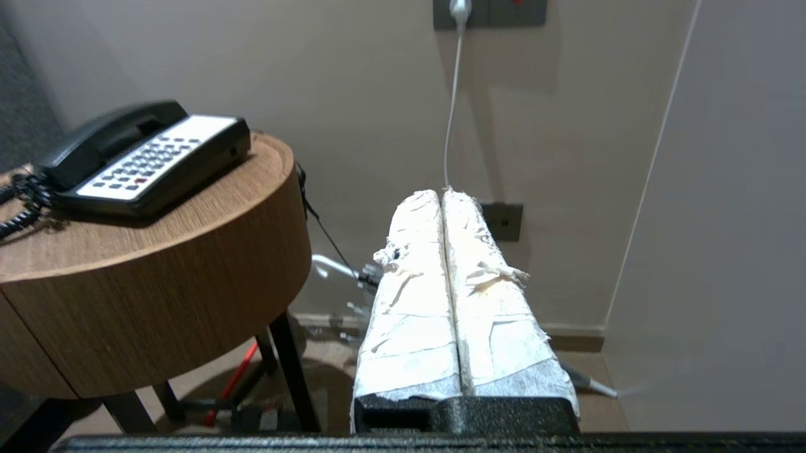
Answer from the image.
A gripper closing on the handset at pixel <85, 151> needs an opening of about 46 mm.
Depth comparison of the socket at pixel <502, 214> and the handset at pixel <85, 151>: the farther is the socket.
